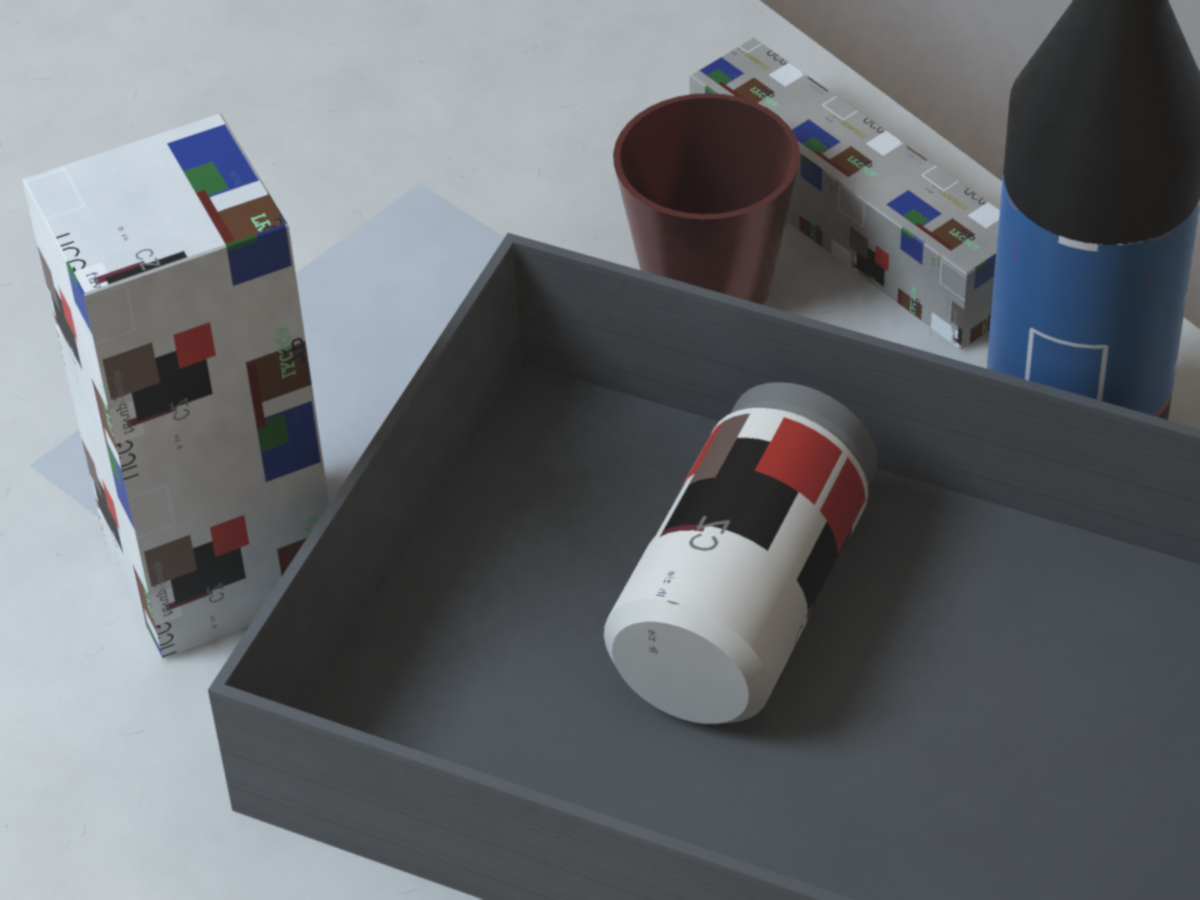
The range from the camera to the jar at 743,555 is 119 centimetres.
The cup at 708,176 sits 138 centimetres from the camera.
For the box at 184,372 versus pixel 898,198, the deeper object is pixel 898,198.
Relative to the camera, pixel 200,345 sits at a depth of 114 centimetres.
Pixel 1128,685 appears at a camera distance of 122 centimetres.
